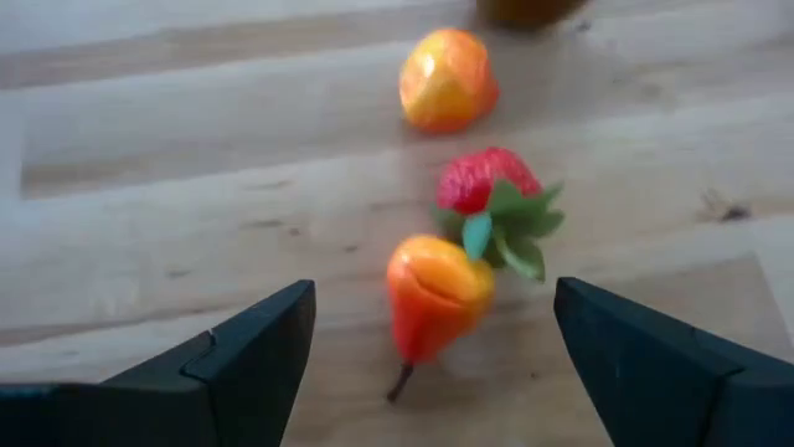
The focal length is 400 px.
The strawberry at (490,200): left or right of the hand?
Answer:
right
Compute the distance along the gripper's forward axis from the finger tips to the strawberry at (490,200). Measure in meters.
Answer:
about 0.006 m
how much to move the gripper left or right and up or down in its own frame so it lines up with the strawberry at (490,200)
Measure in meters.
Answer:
right: 0.012 m and up: 0.024 m
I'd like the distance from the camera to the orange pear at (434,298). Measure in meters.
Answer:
about 0.104 m
